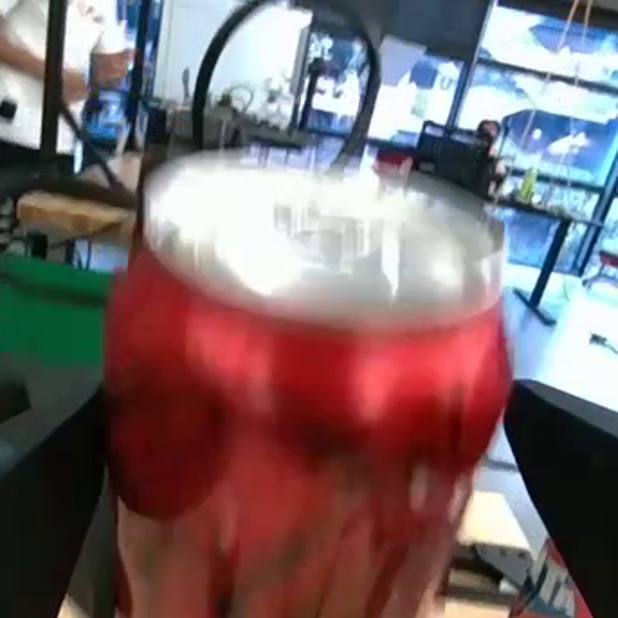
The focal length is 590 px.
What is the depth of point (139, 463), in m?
0.092
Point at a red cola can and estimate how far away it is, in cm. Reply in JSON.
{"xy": [305, 372], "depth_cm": 8.0}
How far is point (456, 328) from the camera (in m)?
0.084
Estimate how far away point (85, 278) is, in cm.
143.1
